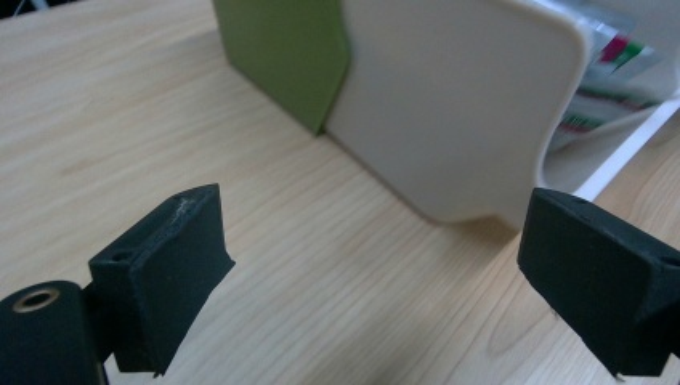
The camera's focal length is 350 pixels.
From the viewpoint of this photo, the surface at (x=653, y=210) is 19.1 centimetres away.
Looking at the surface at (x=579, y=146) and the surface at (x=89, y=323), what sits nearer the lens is the surface at (x=89, y=323).
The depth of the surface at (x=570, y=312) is 6.9 centimetres.
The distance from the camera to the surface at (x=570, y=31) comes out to 8.7 centimetres.
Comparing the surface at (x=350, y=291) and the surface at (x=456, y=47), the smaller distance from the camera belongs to the surface at (x=456, y=47).
